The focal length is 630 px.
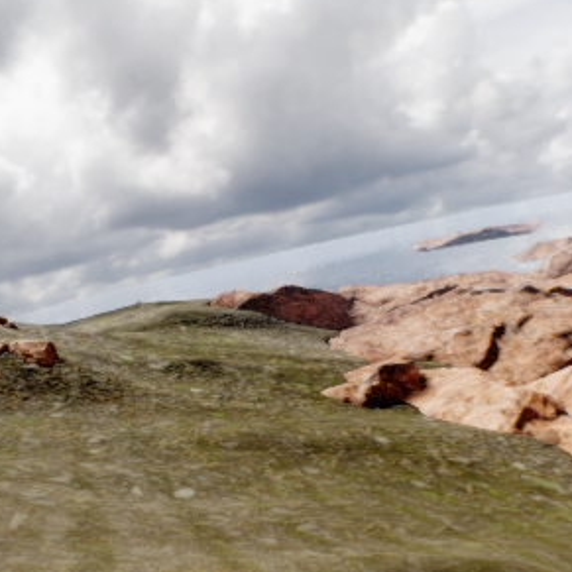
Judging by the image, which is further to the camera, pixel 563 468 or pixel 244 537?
pixel 563 468

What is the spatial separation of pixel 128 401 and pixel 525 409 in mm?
26503

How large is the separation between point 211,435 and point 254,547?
17.4m

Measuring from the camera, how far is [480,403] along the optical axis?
4689 cm

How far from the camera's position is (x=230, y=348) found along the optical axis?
223 feet

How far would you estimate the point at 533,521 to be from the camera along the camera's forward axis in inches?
1007

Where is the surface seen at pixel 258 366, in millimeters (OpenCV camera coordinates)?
(-2790, 7839, 57569)

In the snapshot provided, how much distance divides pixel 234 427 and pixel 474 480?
42.0 feet

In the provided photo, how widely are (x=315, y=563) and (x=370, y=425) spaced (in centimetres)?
2569

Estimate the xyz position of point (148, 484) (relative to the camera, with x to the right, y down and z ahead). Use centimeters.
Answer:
(-558, 810, 2396)

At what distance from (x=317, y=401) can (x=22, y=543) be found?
36681 mm

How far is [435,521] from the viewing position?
23.7 m

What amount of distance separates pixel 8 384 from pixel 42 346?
15.1 feet

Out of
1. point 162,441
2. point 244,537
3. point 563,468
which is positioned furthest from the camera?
point 563,468

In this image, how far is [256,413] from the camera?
4035cm

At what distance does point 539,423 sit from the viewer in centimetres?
4342

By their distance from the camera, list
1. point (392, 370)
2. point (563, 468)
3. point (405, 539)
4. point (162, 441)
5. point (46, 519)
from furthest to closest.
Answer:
point (392, 370), point (563, 468), point (162, 441), point (405, 539), point (46, 519)

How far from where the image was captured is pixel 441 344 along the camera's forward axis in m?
74.4

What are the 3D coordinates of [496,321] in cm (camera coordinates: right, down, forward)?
(2367, 488, 7633)

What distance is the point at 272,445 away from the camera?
3272 centimetres

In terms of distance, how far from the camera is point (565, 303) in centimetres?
8445

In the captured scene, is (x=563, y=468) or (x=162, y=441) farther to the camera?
(x=563, y=468)
